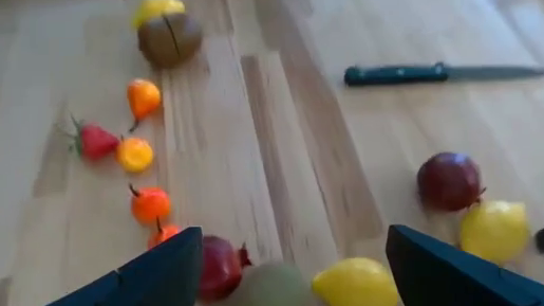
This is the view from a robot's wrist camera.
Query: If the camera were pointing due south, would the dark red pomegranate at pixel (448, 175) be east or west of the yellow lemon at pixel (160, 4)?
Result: West.
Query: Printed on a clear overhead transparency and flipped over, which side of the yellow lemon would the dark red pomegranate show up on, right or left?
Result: Left.
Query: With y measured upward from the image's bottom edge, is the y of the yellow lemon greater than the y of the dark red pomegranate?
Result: Yes.
